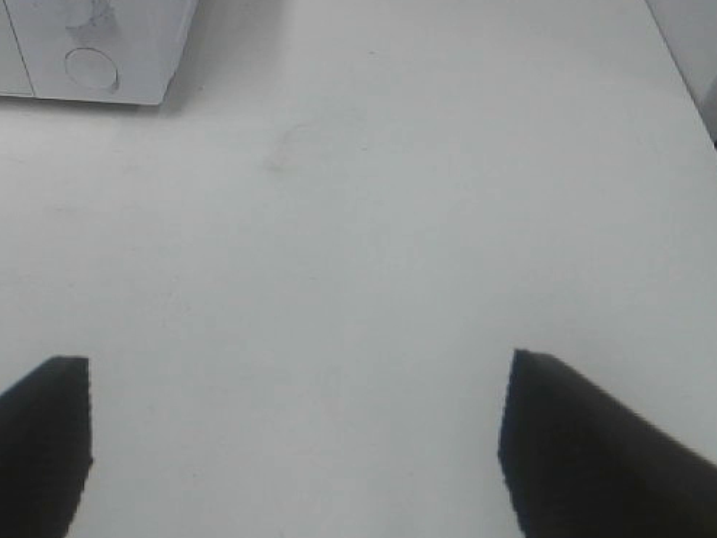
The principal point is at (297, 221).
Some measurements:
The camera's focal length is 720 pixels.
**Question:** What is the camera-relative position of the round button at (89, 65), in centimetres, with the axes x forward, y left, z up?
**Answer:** (49.8, 14.3, 10.5)

